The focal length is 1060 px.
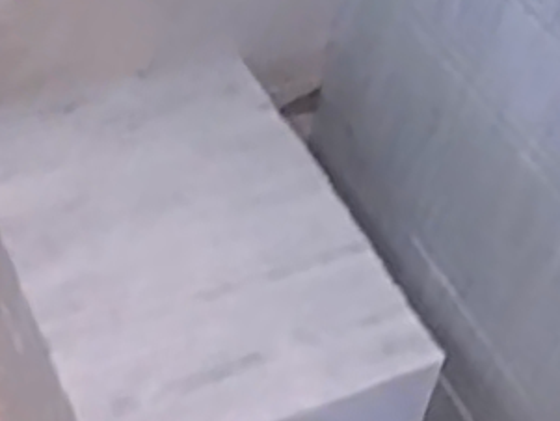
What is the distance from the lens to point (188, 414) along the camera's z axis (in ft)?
2.75

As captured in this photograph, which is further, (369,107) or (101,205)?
(369,107)

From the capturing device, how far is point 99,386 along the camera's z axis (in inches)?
33.11

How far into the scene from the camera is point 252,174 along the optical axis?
39.29 inches

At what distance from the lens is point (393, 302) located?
95.0cm

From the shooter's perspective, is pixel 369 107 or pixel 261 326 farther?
pixel 369 107

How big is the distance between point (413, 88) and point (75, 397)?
0.47m

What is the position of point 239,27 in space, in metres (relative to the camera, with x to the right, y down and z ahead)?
(-0.042, -0.187, 1.089)

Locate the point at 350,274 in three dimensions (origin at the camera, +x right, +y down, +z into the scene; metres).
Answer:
(0.061, 0.057, 0.962)

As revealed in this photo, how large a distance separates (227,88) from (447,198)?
0.788 ft

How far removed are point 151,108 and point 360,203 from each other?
0.954 feet

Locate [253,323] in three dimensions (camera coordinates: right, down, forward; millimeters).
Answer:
(-23, 95, 900)

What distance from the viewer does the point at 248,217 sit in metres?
0.97

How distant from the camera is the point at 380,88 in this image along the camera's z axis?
3.708 ft

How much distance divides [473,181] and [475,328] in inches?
6.33

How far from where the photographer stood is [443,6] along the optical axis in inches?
39.05

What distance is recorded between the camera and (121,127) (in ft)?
3.33

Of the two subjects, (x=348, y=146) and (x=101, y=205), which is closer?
(x=101, y=205)

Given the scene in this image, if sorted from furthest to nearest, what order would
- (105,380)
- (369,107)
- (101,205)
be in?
(369,107) → (101,205) → (105,380)

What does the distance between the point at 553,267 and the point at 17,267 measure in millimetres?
463

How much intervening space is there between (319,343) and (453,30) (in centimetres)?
31.2

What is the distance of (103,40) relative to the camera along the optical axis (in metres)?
1.00

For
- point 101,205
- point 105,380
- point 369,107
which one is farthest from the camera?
point 369,107
